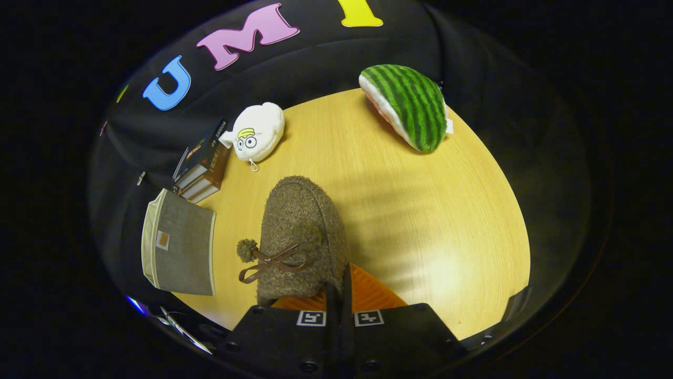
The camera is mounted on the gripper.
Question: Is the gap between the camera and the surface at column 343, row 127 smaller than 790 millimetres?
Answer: yes

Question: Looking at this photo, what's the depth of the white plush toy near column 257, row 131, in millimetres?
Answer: 357 millimetres

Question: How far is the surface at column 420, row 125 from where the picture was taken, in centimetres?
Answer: 24.8 centimetres

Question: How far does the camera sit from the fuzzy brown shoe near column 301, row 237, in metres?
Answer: 0.121 metres

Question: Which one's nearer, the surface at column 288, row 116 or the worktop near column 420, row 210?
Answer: the worktop near column 420, row 210

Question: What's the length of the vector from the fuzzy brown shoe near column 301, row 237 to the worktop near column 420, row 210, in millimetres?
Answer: 199 millimetres

